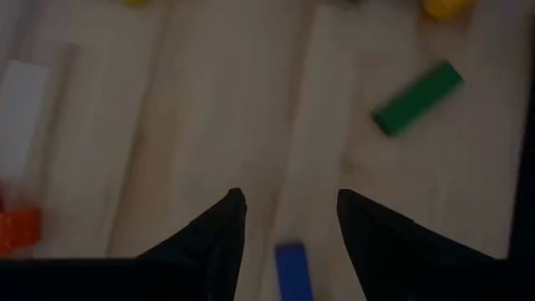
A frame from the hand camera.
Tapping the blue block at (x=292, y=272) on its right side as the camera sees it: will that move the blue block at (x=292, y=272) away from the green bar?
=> yes
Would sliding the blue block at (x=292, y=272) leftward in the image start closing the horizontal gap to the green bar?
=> no
